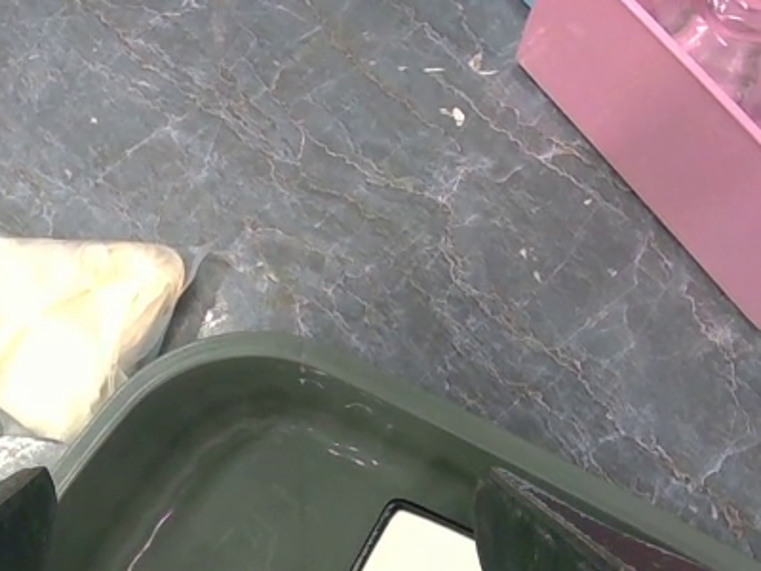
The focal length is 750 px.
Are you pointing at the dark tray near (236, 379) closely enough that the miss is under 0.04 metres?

nope

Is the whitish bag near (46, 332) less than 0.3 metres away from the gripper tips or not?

yep

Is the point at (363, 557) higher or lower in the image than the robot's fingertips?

lower

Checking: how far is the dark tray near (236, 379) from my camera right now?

0.253 metres

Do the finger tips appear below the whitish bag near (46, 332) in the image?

yep

